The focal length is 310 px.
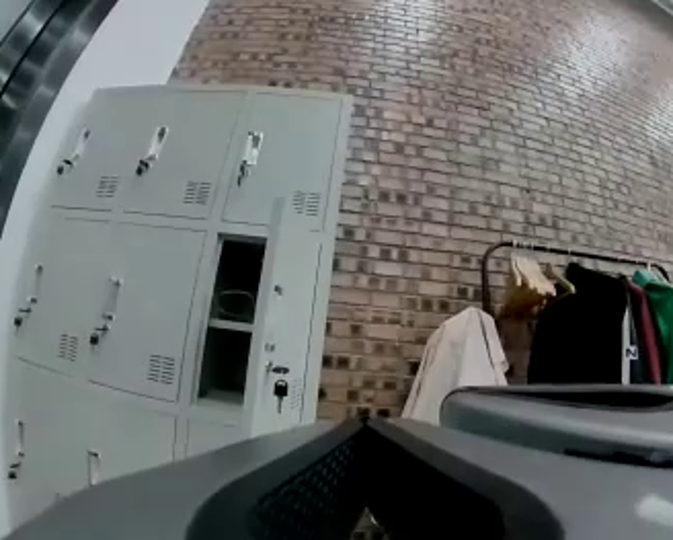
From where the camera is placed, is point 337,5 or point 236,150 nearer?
point 236,150

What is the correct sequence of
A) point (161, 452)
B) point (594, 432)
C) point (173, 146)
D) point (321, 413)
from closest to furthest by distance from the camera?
point (594, 432)
point (161, 452)
point (173, 146)
point (321, 413)

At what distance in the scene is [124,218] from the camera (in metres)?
0.739

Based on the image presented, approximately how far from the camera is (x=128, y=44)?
3.129 feet

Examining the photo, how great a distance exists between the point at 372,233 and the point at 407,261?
176 mm

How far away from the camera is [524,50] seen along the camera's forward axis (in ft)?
4.903

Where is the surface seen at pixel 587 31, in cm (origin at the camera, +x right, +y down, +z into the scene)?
(194.5, -190.9, 163.9)

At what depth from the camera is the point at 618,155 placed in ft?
4.473

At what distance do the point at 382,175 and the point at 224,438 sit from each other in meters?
1.086

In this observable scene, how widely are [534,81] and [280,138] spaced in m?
1.617

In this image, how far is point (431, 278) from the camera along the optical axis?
3.806ft

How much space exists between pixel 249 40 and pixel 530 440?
6.259ft

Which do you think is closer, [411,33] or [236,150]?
[236,150]

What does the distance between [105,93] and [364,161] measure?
0.999m

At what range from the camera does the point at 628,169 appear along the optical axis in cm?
134.7

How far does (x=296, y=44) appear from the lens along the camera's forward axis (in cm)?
140.0

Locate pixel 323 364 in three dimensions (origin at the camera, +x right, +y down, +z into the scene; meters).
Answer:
(-0.050, 0.338, 1.079)

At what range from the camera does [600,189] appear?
1296 mm

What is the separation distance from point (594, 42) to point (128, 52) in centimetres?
300.8

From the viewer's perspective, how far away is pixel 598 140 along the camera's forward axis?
137.2cm

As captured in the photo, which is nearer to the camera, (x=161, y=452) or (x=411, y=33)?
(x=161, y=452)

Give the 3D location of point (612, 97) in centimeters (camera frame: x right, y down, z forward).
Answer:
(183.6, -118.4, 147.8)

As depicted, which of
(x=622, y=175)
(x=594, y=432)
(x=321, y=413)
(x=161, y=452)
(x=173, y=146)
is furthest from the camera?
(x=622, y=175)
